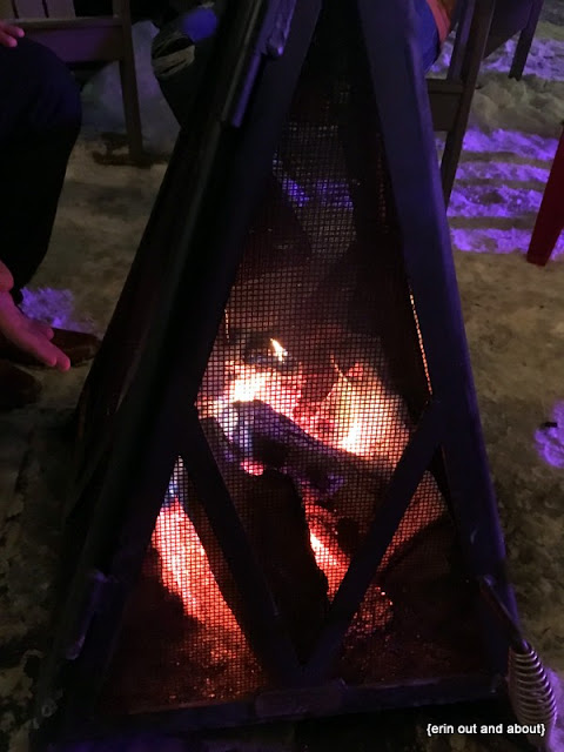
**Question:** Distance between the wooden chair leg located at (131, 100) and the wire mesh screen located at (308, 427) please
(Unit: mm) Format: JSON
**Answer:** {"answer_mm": 1820}

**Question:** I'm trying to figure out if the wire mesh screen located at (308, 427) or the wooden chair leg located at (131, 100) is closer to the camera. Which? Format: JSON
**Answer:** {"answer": "wire mesh screen"}

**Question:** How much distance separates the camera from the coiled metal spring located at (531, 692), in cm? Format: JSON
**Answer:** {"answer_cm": 121.3}

